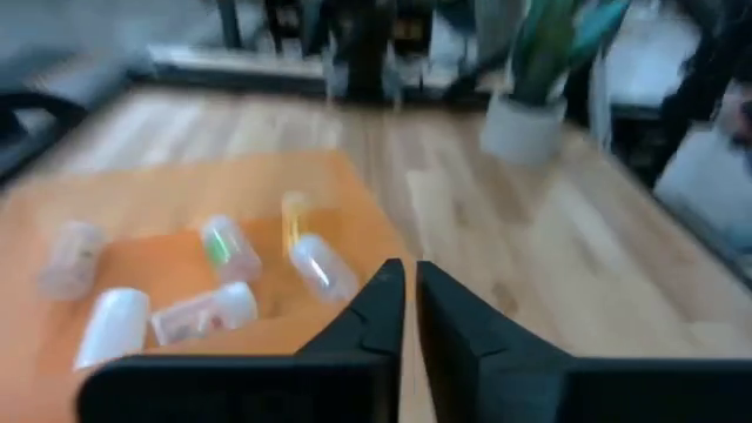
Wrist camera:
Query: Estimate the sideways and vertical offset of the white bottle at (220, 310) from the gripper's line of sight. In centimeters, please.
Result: 12.0 to the left, then 9.6 down
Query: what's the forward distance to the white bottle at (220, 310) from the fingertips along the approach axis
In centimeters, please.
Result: 12.6
